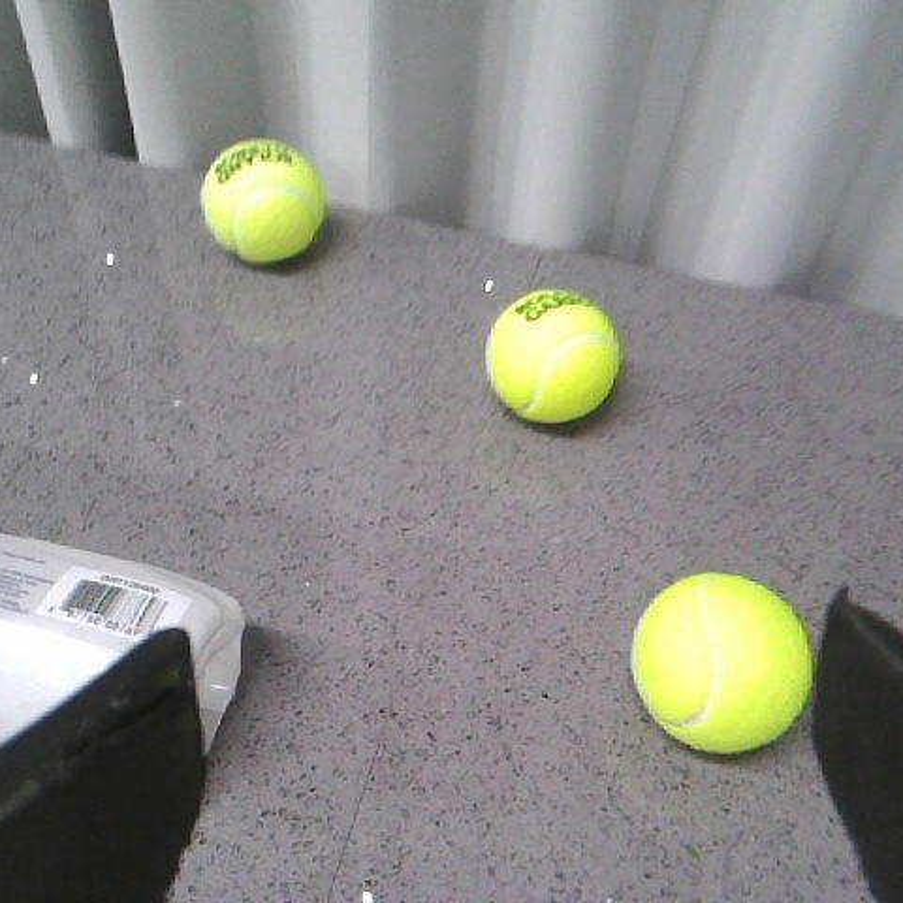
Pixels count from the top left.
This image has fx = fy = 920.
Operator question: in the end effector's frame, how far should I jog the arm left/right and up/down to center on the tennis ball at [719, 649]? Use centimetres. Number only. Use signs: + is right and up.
7.7, -11.9
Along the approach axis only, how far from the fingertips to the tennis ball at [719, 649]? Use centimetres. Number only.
18.6
